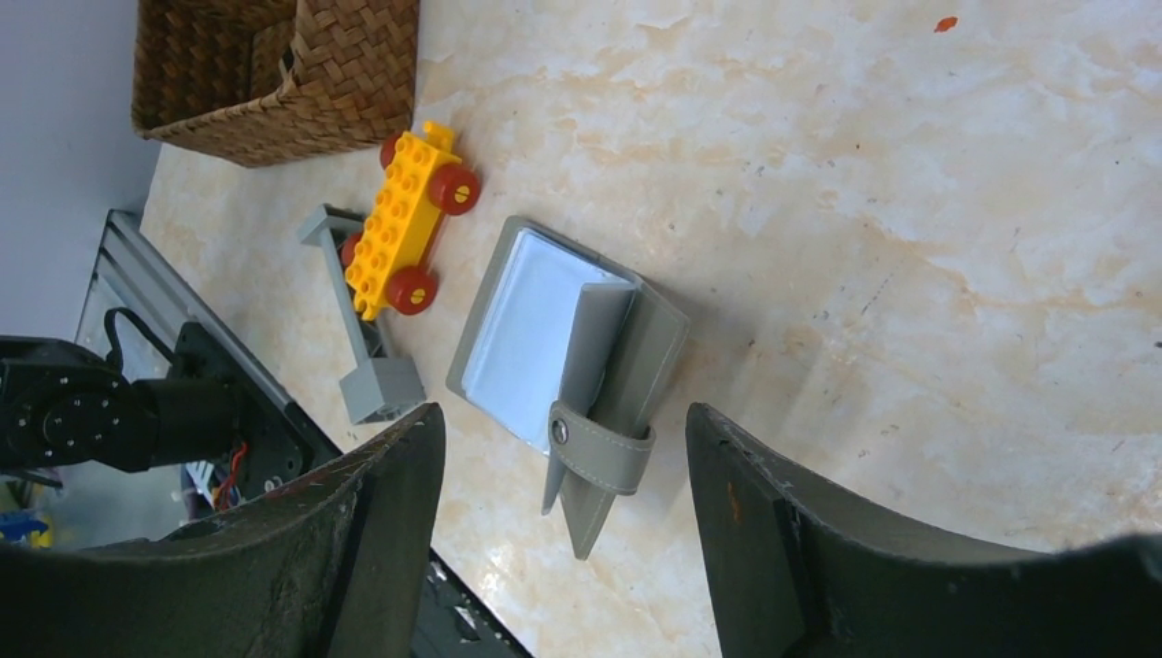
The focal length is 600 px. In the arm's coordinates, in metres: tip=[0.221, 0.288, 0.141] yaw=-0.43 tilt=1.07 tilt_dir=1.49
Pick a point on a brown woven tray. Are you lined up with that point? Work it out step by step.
Brown woven tray: pixel (219, 126)
Going straight down, the gripper lands at: (728, 405)
Error right in the image ≈ -0.288 m
Error up in the image ≈ 0.167 m
Image right, in the arm's axes = (cos(yaw), sin(yaw)) = (cos(-0.43), sin(-0.43)) = (0.909, -0.417)
Image up, in the arm's axes = (-sin(yaw), cos(yaw)) = (0.417, 0.909)
Move = error right · image right + error up · image up = -0.288 · (0.909, -0.417) + 0.167 · (0.417, 0.909) = (-0.192, 0.272) m
Target = tip + move = (0.221, 0.288) + (-0.192, 0.272) = (0.029, 0.560) m
Distance to move = √((-0.192)² + 0.272²) = 0.333 m
Lined up (within 0.02 m)? 0.333 ≥ 0.02, so no
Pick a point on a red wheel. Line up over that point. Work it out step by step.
Red wheel: pixel (454, 188)
Going straight down, the gripper lands at: (728, 405)
Error right in the image ≈ -0.141 m
Error up in the image ≈ 0.116 m
Image right, in the arm's axes = (cos(yaw), sin(yaw)) = (cos(-0.43), sin(-0.43)) = (0.909, -0.417)
Image up, in the arm's axes = (-sin(yaw), cos(yaw)) = (0.417, 0.909)
Move = error right · image right + error up · image up = -0.141 · (0.909, -0.417) + 0.116 · (0.417, 0.909) = (-0.080, 0.164) m
Target = tip + move = (0.221, 0.288) + (-0.080, 0.164) = (0.141, 0.452) m
Distance to move = √((-0.080)² + 0.164²) = 0.182 m
Lined up before the move (within 0.02 m)? 0.182 ≥ 0.02, so no
